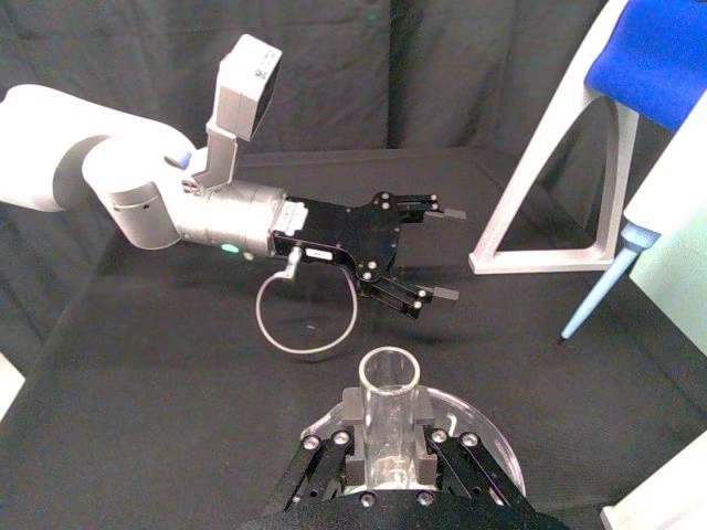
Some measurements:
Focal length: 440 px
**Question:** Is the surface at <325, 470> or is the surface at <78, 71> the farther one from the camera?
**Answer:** the surface at <78, 71>

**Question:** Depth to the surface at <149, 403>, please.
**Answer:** ~13.7 inches

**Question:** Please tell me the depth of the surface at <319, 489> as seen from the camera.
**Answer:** ~4.6 inches

